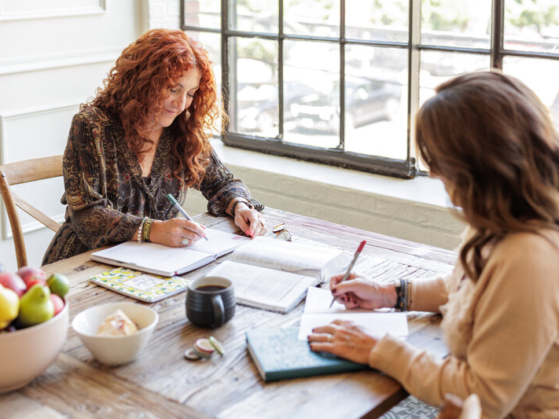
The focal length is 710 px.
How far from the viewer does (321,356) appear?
1.35 m

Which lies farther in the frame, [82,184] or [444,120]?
[82,184]

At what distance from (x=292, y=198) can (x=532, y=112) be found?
185 centimetres

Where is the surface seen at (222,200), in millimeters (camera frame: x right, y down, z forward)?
(-182, -27, 2240)

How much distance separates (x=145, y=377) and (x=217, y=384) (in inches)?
5.3

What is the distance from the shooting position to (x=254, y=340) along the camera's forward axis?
139cm

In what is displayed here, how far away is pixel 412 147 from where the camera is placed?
2.81 metres

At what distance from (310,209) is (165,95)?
105 cm

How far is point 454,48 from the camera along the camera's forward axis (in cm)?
266

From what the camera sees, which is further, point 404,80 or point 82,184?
point 404,80

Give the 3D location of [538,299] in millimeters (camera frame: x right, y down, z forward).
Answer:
(415, 145, 1139)

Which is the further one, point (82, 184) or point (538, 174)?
point (82, 184)

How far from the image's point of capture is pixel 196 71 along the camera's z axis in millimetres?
2154

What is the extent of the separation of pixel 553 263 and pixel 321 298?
591 millimetres

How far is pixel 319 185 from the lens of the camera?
2.90 m

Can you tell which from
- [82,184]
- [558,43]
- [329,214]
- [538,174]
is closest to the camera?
[538,174]

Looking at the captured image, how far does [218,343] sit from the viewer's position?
139cm

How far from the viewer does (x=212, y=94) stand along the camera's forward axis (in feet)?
7.48

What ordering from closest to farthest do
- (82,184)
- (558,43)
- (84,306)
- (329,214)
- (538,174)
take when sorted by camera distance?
(538,174), (84,306), (82,184), (558,43), (329,214)

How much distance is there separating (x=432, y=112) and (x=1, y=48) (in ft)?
6.99

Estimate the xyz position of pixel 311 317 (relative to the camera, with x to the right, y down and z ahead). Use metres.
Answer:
(0.07, 0.23, 1.51)

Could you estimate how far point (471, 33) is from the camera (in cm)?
262

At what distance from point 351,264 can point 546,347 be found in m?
0.58
